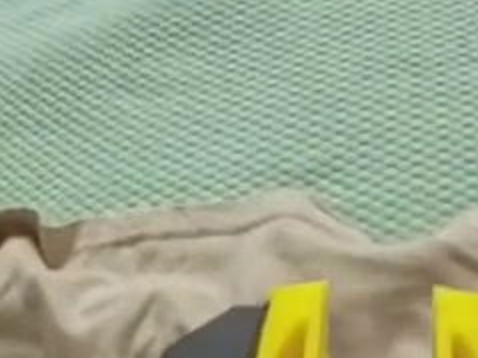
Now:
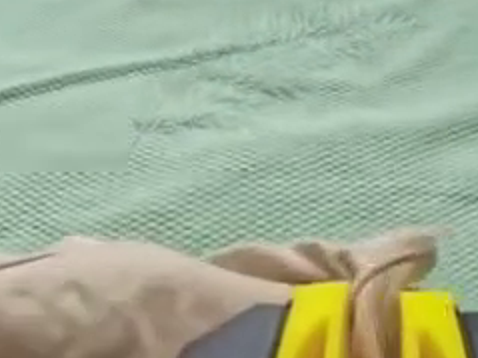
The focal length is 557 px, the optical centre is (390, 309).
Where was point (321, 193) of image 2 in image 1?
out of view
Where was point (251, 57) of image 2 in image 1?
out of view
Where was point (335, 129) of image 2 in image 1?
out of view
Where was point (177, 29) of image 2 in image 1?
out of view
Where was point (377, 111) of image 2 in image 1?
out of view
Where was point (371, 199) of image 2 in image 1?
out of view
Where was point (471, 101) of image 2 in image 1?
out of view
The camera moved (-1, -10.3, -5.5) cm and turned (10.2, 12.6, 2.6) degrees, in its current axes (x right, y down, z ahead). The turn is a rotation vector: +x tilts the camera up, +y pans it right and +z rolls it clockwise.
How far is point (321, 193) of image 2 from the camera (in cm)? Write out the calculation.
Match in image 1: out of view, so can't triangulate
Estimated depth ≈ 40.1 cm
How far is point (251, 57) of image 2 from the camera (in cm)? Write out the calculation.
Match in image 1: out of view, so can't triangulate
Estimated depth ≈ 47.8 cm
